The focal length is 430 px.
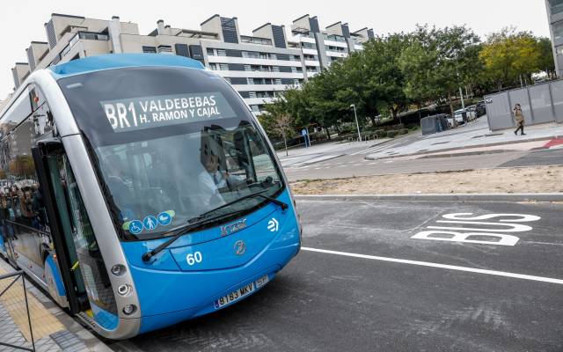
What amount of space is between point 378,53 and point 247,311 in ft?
158

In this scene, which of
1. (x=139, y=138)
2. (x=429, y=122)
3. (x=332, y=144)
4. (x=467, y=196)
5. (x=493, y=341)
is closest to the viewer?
(x=493, y=341)

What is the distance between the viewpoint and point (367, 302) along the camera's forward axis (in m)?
5.08

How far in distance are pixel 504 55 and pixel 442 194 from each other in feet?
188

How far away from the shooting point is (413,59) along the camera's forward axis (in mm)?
37219

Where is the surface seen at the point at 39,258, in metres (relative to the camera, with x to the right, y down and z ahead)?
(-3.78, 1.28, 6.74)

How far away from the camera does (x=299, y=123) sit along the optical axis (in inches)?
2274

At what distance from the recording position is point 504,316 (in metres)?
4.25

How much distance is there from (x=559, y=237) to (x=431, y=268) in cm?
217

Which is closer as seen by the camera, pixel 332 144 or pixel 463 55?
pixel 463 55

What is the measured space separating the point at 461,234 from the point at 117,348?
215 inches

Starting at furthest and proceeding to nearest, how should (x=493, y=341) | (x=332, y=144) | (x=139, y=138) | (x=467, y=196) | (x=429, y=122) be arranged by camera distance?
1. (x=332, y=144)
2. (x=429, y=122)
3. (x=467, y=196)
4. (x=139, y=138)
5. (x=493, y=341)

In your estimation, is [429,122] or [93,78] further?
[429,122]

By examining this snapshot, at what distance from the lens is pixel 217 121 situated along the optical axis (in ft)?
17.4

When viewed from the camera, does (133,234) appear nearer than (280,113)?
Yes

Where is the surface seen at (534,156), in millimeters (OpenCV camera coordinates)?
(8714, -682, 14875)

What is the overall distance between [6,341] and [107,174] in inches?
112

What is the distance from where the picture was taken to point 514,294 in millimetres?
4711

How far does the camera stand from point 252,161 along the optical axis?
5.39 metres

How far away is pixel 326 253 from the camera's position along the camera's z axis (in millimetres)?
7410

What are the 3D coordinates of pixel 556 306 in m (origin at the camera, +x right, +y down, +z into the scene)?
(2.72, 1.29, 4.27)

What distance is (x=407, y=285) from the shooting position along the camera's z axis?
5387mm

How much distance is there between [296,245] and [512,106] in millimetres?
23482
